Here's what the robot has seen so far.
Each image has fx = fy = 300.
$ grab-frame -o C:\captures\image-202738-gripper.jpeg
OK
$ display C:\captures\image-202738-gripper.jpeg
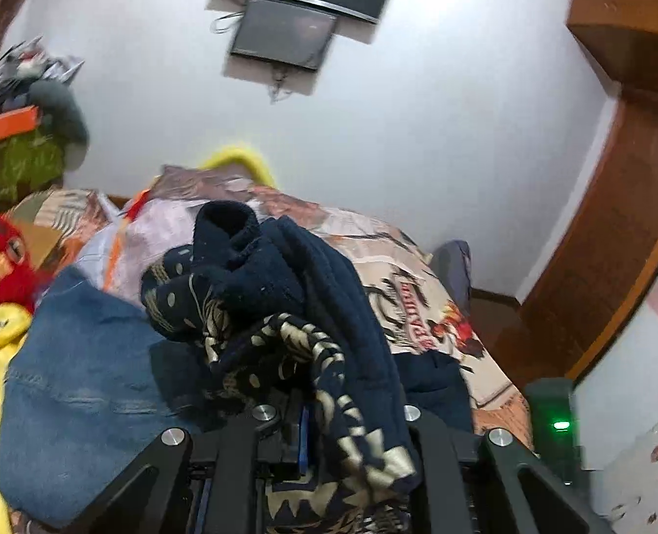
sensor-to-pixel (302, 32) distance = 960 mm
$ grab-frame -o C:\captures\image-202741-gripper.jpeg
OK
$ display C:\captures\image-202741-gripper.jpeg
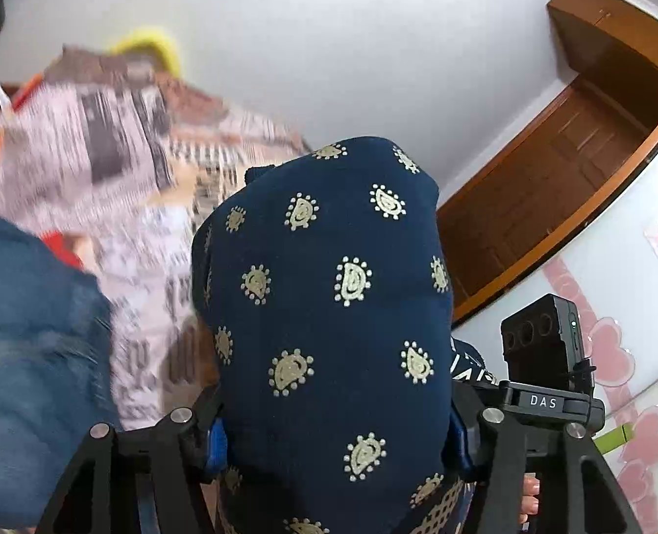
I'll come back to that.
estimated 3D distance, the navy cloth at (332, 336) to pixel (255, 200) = 52 mm
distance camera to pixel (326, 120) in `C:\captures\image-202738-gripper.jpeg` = 1254 mm
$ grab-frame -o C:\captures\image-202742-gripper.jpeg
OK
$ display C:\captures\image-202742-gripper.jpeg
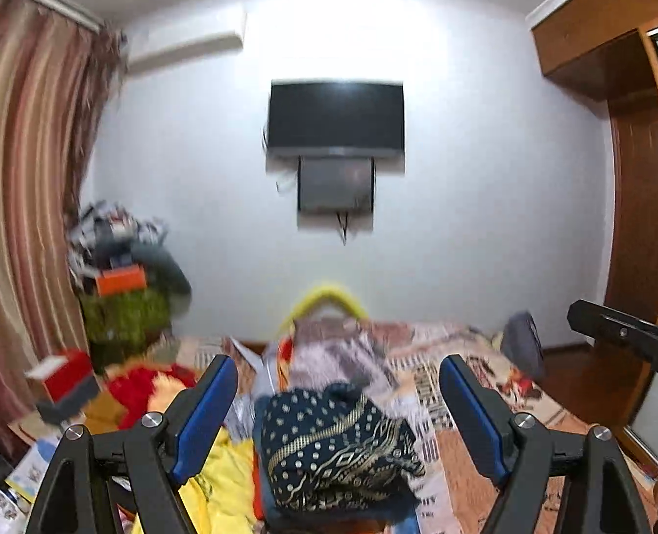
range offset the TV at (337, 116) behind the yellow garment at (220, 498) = 1117 mm
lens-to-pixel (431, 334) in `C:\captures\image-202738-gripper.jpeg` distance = 561 mm
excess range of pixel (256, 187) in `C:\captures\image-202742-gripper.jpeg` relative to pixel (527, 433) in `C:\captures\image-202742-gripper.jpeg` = 1558 mm
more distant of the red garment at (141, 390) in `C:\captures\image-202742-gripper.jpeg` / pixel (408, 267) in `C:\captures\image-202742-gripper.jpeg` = pixel (408, 267) in `C:\captures\image-202742-gripper.jpeg`
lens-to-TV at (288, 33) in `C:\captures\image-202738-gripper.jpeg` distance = 954 mm
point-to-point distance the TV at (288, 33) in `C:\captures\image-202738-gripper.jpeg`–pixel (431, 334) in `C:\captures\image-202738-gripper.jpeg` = 1225 mm
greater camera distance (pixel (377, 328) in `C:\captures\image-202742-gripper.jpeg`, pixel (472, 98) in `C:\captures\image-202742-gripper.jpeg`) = pixel (472, 98) in `C:\captures\image-202742-gripper.jpeg`
